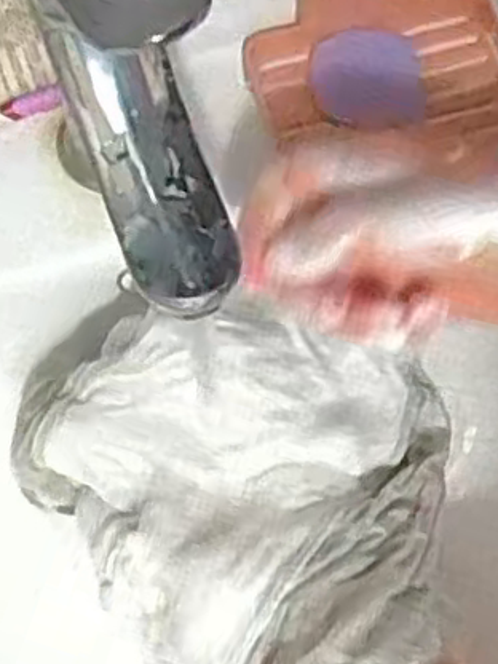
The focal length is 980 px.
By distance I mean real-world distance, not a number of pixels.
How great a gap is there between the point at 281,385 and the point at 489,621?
0.511 feet

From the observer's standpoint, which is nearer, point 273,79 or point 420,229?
point 420,229

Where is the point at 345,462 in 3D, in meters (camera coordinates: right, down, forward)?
(0.042, 0.056, 0.439)

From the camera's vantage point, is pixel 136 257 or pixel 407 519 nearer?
pixel 136 257

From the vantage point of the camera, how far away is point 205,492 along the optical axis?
43.3 centimetres

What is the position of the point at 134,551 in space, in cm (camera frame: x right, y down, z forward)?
(-4.7, 8.9, 40.9)

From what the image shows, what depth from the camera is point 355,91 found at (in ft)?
1.543

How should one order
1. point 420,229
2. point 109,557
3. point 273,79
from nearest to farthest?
point 420,229
point 109,557
point 273,79

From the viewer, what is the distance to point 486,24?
18.61 inches

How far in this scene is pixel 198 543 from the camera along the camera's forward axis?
41.8 cm

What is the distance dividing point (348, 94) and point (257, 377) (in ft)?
0.484

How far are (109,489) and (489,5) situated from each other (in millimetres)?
292

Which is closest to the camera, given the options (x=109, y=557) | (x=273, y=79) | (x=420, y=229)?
(x=420, y=229)

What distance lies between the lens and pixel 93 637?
510mm

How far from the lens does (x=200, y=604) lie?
0.400 m

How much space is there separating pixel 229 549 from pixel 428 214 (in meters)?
0.171

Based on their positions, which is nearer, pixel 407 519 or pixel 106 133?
pixel 106 133

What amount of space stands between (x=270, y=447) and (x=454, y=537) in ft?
0.397

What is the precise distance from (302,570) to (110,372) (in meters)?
0.114

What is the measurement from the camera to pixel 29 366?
0.511 metres

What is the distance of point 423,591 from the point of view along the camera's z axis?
1.346ft

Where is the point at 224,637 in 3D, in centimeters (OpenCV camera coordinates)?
(-1.0, 12.2, 40.6)

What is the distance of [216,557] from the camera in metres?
0.408
